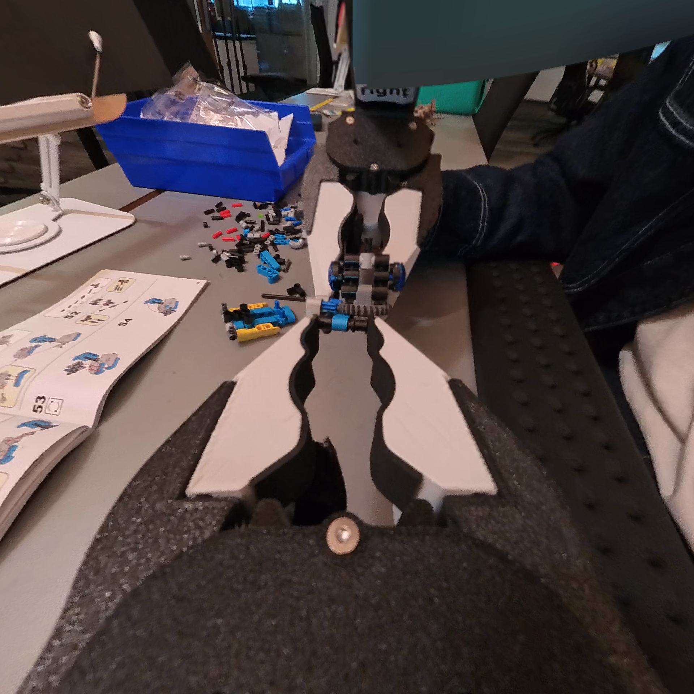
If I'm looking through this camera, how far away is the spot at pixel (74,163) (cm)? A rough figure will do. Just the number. 230
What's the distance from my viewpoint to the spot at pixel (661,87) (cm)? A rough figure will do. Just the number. 25
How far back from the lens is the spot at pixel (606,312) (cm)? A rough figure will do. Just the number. 31
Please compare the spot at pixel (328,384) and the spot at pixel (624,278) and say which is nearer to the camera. spot at pixel (328,384)
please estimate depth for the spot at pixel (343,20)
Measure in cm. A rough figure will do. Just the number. 105
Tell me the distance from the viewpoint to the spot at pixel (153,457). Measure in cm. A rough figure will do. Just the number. 7
